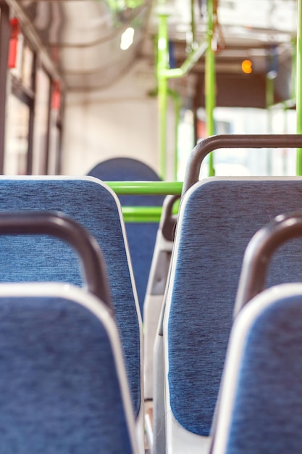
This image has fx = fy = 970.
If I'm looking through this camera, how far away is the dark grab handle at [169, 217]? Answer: 9.9 ft
